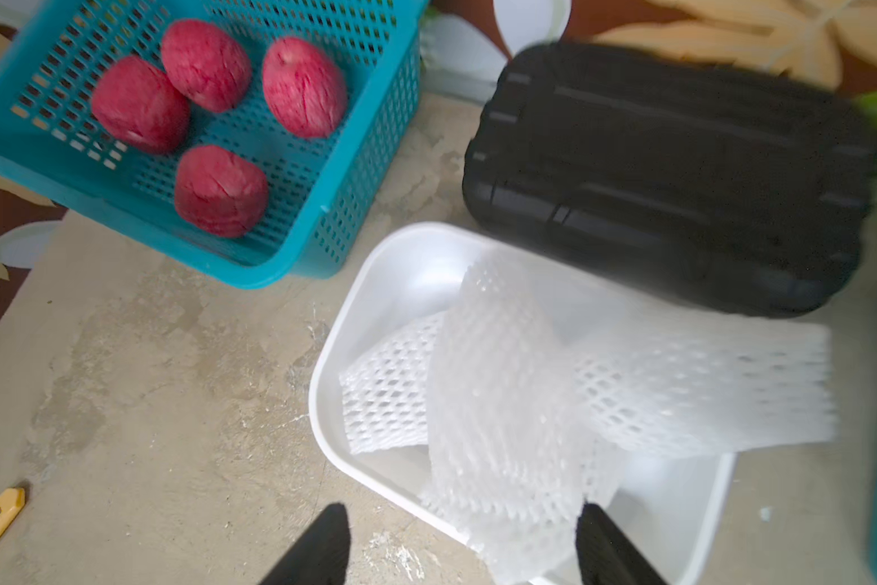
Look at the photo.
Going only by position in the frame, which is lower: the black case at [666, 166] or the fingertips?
In the frame, the fingertips appear lower than the black case at [666, 166].
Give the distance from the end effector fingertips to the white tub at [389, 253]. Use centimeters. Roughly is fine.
Estimated at 20cm.
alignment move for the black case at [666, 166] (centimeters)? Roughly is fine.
Move 13cm right and 6cm up to align with the black case at [666, 166].
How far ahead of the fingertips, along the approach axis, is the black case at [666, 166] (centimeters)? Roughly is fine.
Close to 20cm.
